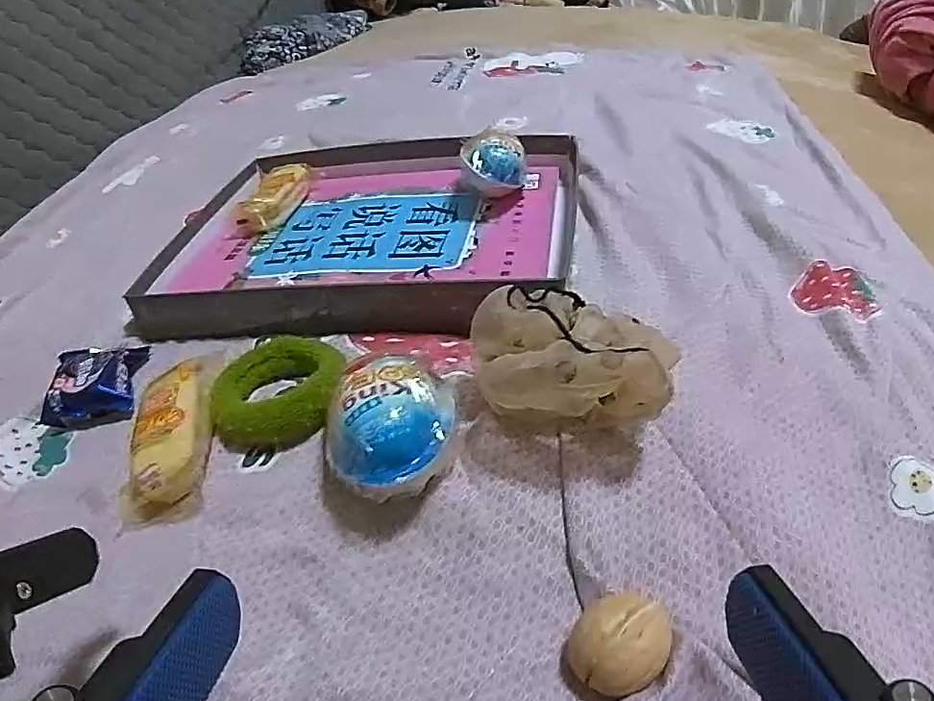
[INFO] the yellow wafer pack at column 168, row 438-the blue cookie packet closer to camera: the yellow wafer pack
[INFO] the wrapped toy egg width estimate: 0.05 m
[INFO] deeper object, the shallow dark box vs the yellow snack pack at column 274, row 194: the yellow snack pack
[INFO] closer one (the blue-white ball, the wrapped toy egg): the wrapped toy egg
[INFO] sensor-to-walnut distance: 0.17 m
